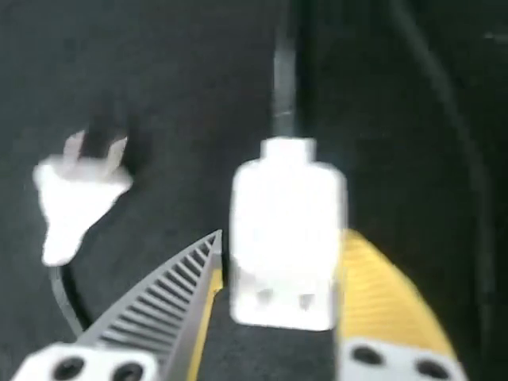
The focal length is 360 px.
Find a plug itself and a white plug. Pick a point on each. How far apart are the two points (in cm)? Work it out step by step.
Plug itself: pixel (80, 188), depth ~ 10.9 cm
White plug: pixel (288, 198), depth ~ 10.2 cm
Gap in the image plane ~ 6.2 cm
Depth gap = 10.9 - 10.2 = 0.7 cm
Distance = sqrt(gap in the image plane**2 + depth gap**2) = sqrt(6.2**2 + 0.7**2) = 6.2 cm
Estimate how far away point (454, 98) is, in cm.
11.1
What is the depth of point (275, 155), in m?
0.10
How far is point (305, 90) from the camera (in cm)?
11.4
